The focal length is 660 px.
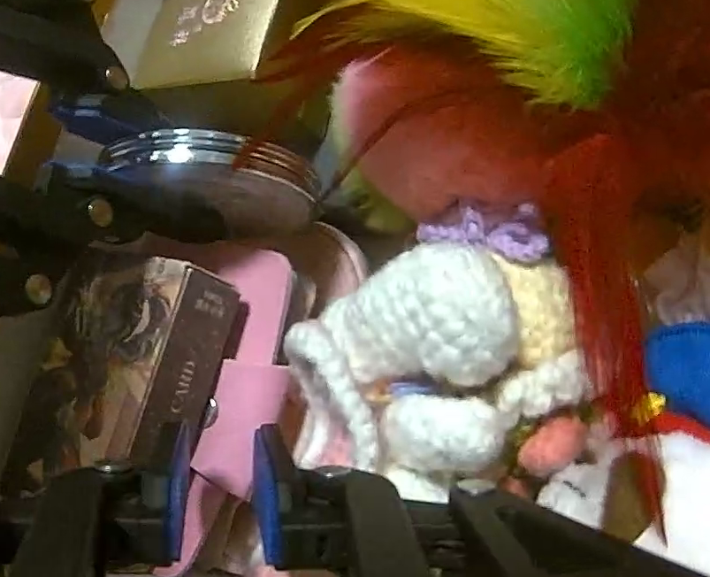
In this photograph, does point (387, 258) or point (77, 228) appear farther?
point (387, 258)

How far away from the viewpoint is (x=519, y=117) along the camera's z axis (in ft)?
0.482

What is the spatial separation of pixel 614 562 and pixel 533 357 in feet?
0.249

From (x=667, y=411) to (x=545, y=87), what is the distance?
7.6 cm

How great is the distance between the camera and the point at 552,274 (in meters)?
0.159

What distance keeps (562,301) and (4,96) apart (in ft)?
0.933

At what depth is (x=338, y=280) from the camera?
0.675 feet

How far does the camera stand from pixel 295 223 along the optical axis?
0.658 ft

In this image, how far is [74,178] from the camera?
0.154 m

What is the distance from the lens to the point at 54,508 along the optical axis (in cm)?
8.1

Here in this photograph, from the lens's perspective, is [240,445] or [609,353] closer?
[609,353]

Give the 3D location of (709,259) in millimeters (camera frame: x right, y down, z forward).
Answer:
(83, -6, 138)

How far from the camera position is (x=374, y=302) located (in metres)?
0.144

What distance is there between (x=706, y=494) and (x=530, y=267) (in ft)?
0.234

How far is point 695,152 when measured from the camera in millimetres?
123

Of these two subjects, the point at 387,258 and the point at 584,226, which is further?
the point at 387,258

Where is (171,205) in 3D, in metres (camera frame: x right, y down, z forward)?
(-0.050, -0.023, 0.176)

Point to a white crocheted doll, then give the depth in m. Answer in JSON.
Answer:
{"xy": [437, 343], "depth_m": 0.136}
